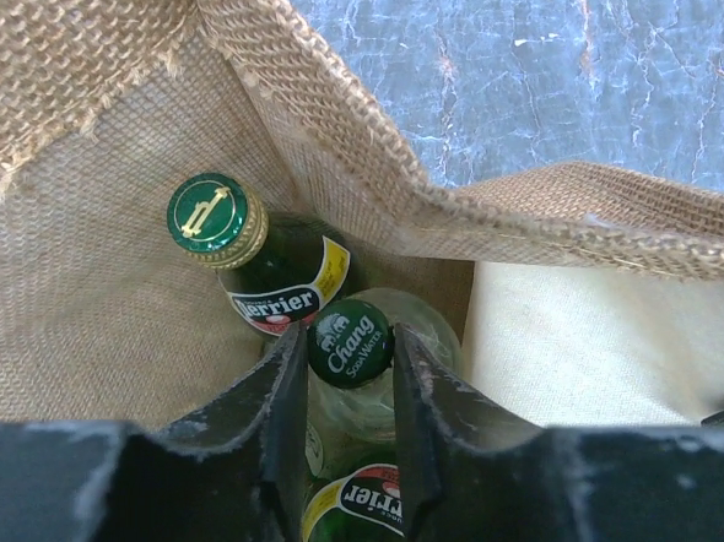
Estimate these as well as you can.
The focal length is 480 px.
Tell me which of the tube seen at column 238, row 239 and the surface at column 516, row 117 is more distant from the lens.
I can't tell, because I don't see any tube.
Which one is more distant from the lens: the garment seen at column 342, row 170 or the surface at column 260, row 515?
This photo doesn't show any garment.
